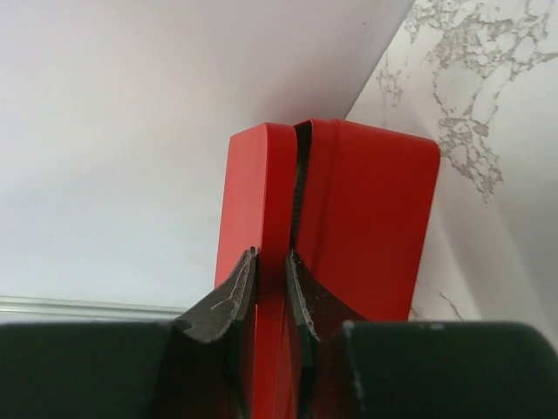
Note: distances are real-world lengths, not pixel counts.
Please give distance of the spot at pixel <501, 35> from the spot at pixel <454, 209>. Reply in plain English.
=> The real-world distance between the spot at pixel <501, 35> and the spot at pixel <454, 209> is approximately 7.3 cm.
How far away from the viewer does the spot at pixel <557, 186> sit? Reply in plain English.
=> The spot at pixel <557, 186> has a depth from the camera of 10.9 cm.
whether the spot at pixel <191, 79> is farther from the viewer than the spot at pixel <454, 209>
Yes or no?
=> Yes.
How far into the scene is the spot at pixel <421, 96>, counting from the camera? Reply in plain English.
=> Judging by eye, the spot at pixel <421, 96> is 18.5 cm from the camera.
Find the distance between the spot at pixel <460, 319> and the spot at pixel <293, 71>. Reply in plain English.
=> The spot at pixel <293, 71> lies at a distance from the spot at pixel <460, 319> of about 22.6 cm.
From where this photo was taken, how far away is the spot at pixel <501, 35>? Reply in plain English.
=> Judging by eye, the spot at pixel <501, 35> is 13.8 cm from the camera.
